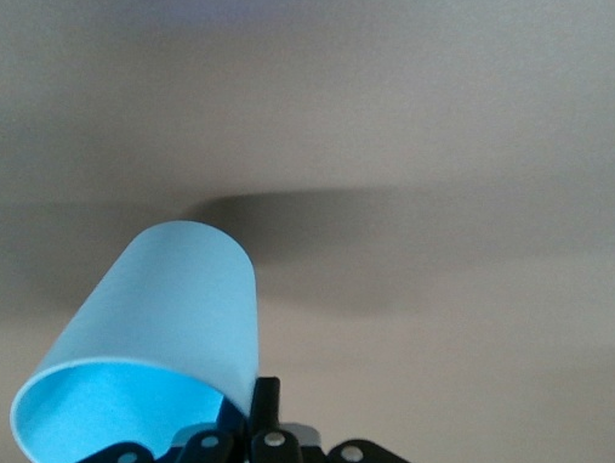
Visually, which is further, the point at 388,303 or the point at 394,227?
the point at 388,303

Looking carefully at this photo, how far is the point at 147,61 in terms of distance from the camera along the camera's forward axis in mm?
174

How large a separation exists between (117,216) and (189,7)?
10.1 cm

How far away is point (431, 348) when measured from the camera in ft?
0.883

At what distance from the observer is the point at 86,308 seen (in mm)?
145

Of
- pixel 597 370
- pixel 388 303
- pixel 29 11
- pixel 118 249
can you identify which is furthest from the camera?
pixel 597 370

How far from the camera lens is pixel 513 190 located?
209 mm

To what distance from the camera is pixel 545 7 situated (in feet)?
0.543

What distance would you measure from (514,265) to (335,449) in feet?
0.518

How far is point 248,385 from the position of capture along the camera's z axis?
5.64 inches

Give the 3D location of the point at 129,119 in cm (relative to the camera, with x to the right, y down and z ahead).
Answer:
(-7.3, -4.5, 18.7)

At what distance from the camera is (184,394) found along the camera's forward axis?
188mm

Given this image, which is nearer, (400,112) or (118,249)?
(400,112)

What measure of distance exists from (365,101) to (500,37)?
0.172 feet

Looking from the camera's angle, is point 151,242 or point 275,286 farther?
point 275,286

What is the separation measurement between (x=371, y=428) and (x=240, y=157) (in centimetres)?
21.3

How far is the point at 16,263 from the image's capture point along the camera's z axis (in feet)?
0.755

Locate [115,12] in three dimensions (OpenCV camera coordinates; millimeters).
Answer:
(-69, -78, 163)

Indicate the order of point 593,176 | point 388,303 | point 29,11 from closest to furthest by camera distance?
point 29,11, point 593,176, point 388,303

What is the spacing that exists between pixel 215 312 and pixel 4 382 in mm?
222

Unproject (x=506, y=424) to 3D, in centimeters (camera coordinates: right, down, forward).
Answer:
(13.1, 12.7, 31.4)

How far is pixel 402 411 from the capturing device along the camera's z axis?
1.000 feet

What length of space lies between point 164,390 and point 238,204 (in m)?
0.085
